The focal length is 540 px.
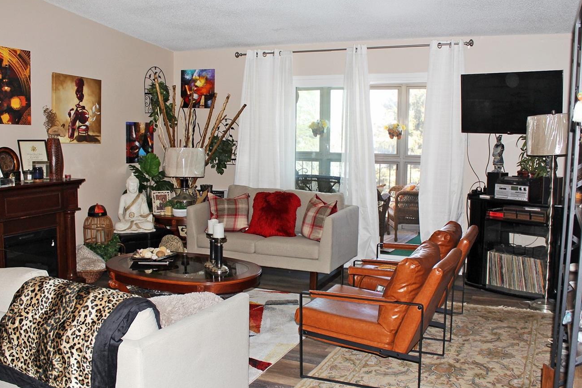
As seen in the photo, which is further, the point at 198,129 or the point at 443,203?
the point at 198,129

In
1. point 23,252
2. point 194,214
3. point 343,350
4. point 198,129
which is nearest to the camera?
point 343,350

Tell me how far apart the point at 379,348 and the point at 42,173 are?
11.9 ft

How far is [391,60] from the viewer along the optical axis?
6652 millimetres

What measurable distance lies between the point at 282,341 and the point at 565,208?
2282 millimetres

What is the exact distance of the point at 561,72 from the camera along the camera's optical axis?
569 cm

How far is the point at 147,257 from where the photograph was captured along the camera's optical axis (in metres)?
4.63

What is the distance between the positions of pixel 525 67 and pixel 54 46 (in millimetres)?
5098

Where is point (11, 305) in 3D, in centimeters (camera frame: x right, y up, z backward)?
(-135, -54, -260)

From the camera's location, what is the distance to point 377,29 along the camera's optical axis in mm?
6041

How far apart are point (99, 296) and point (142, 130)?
4939 millimetres

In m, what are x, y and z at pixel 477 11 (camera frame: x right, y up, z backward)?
(1.76, 1.72, -5.15)

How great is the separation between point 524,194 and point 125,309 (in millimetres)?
4534

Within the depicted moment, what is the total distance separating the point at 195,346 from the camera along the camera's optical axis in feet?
8.70

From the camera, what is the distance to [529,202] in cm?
560

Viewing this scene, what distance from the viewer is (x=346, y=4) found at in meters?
5.01

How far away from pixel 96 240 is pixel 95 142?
45.1 inches

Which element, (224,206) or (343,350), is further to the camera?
(224,206)

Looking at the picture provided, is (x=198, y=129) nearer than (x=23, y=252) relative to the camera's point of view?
No

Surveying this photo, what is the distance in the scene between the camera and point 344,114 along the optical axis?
21.9 feet

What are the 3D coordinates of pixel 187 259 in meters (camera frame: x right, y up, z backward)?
(-0.94, -0.59, -4.87)

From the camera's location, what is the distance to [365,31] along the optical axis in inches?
241

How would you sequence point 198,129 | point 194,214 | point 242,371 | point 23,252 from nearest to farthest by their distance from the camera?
point 242,371, point 23,252, point 194,214, point 198,129
